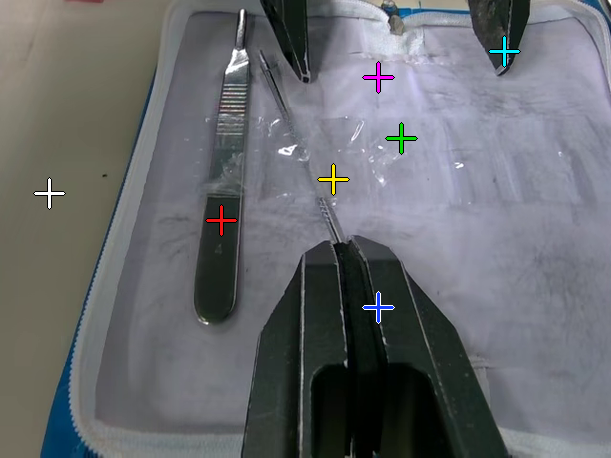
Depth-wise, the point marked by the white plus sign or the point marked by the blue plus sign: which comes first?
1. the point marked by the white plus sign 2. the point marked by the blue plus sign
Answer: 2.
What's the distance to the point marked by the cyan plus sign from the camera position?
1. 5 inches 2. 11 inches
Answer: 1.
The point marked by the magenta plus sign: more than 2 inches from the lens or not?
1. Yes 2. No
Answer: 1.
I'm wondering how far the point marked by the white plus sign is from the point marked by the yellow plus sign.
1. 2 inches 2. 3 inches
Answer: 2.
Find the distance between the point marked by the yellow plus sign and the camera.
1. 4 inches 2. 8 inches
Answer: 1.
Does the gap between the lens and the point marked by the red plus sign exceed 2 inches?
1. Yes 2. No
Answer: 1.
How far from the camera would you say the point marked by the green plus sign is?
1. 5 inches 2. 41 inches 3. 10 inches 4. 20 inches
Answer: 1.
